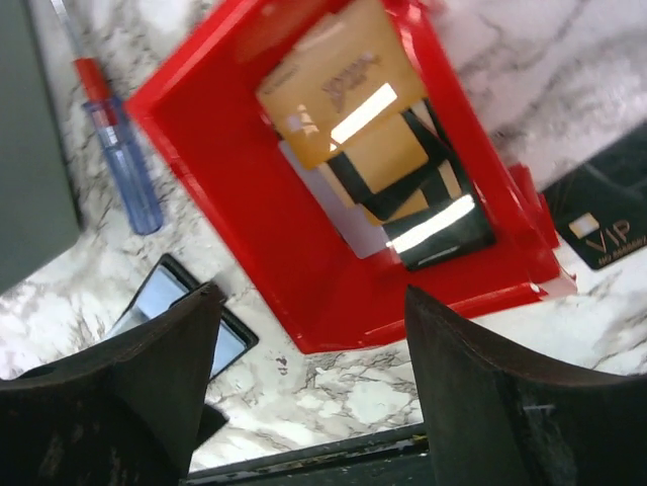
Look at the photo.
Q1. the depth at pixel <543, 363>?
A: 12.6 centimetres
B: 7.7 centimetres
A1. B

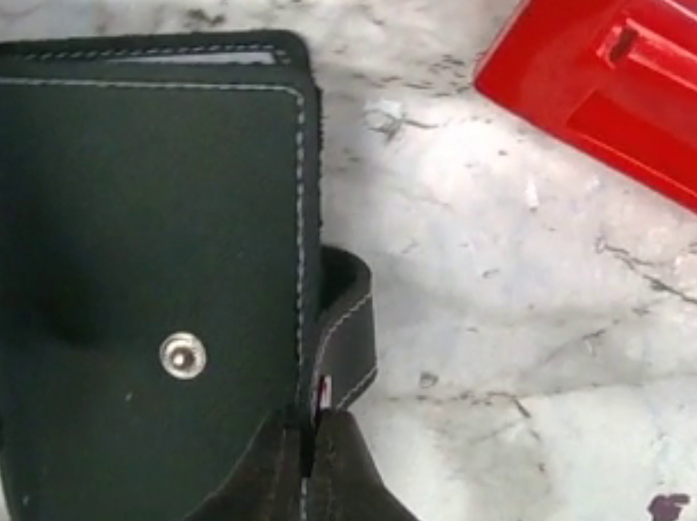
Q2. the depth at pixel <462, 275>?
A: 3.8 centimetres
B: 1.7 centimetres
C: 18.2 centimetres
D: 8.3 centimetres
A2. C

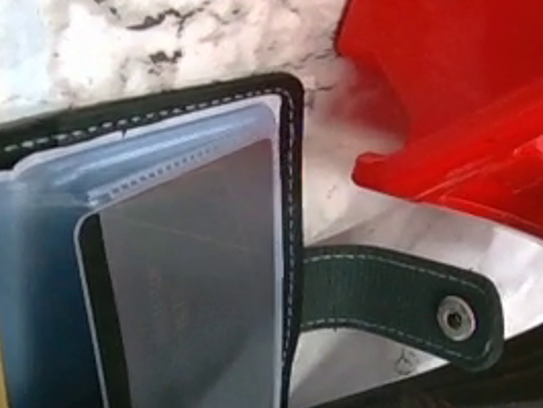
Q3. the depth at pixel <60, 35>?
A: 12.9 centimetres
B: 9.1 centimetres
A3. A

